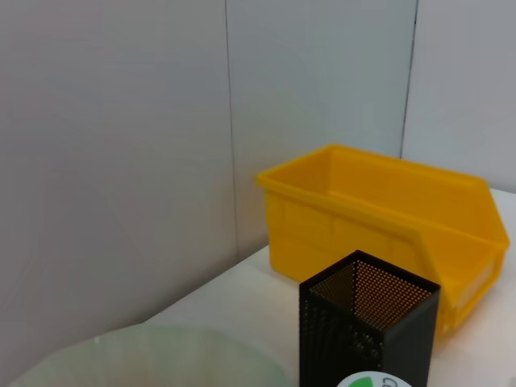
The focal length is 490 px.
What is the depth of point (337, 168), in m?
0.595
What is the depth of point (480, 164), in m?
0.772
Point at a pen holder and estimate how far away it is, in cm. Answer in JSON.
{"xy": [369, 330], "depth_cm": 31.1}
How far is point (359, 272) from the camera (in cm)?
39.5
